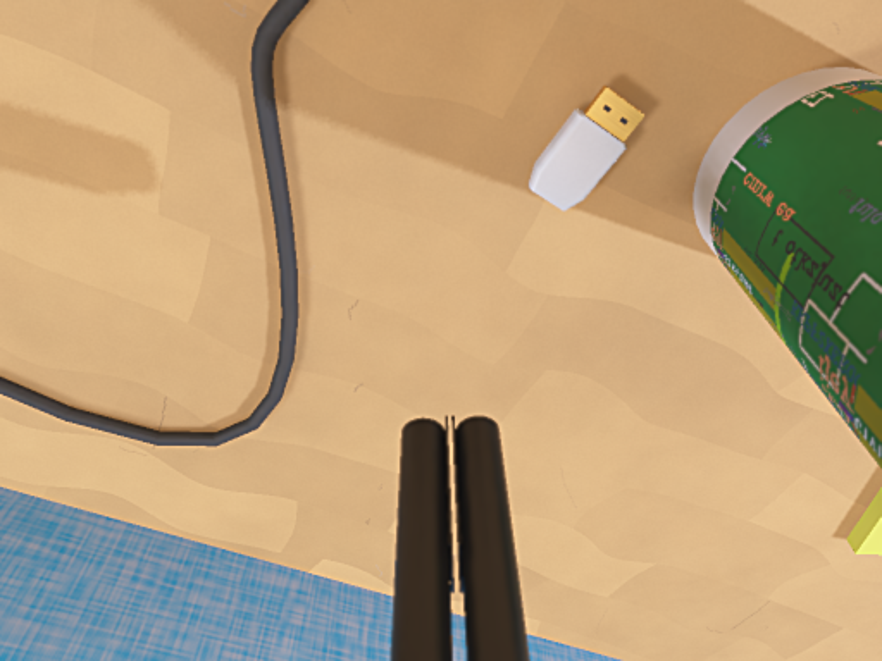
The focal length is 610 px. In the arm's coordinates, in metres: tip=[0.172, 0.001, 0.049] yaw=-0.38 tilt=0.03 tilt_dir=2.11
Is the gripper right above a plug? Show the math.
Plug: pixel (584, 148)
Where the gripper would land: (448, 264)
Error right in the picture ≈ 0.040 m
Error up in the picture ≈ 0.040 m
Picture right, in the arm's axes = (cos(yaw), sin(yaw)) = (cos(-0.38), sin(-0.38)) = (0.929, -0.371)
Picture up, in the arm's axes = (-sin(yaw), cos(yaw)) = (0.371, 0.929)
Move = error right * picture right + error up * picture up = 0.040 * (0.929, -0.371) + 0.040 * (0.371, 0.929) = (0.052, 0.022) m
New position = tip + move = (0.172, 0.001) + (0.052, 0.022) = (0.224, 0.023) m
Distance to move = sqrt(0.052^2 + 0.022^2) = 0.056 m
Lined up (within 0.02 m)? 0.056 >= 0.02, so no
